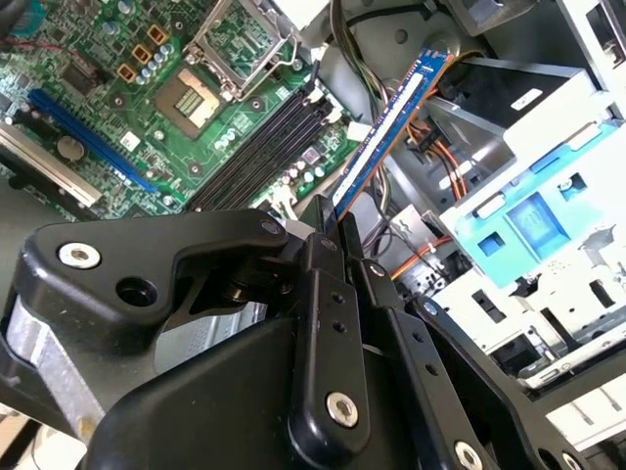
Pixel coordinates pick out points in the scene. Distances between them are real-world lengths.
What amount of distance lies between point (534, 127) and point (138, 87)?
272 millimetres

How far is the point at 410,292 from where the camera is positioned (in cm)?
38.6

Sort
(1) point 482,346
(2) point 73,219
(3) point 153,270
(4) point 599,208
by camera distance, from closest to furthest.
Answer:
(3) point 153,270 < (4) point 599,208 < (1) point 482,346 < (2) point 73,219

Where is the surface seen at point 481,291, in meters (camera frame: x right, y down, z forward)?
(0.095, 0.032, 0.215)

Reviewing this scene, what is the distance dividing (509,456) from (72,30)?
0.35m

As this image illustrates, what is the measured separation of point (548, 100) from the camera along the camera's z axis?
0.561ft

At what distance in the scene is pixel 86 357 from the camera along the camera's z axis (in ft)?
0.22

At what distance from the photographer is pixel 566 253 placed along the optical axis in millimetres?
205

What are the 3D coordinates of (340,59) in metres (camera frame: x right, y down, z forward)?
(0.022, -0.134, 0.295)

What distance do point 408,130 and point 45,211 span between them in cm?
31.5

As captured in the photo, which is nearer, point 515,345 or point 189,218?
point 189,218

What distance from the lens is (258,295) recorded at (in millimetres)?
111

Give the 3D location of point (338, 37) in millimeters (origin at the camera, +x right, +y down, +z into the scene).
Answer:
(19, -141, 277)

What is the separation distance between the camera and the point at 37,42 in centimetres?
28.0

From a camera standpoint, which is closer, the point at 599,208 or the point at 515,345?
the point at 599,208

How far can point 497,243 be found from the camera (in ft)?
0.64

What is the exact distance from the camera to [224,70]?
0.29 metres

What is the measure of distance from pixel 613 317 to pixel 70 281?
0.908 ft

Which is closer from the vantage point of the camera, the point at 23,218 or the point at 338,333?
the point at 338,333

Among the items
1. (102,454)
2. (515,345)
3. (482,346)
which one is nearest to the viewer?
(102,454)

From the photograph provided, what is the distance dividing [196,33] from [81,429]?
0.933 ft

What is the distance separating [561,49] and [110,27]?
0.923 feet

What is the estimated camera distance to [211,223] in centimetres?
9.8
